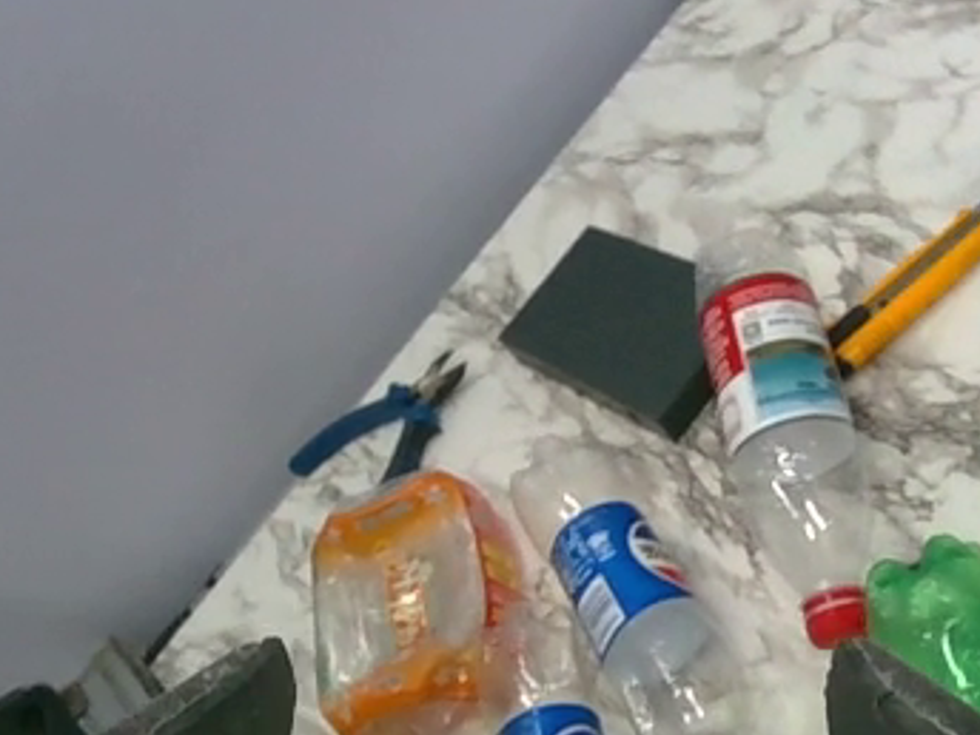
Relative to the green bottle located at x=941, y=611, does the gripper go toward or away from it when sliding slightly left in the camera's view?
away from
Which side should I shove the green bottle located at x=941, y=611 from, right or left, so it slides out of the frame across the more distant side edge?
right
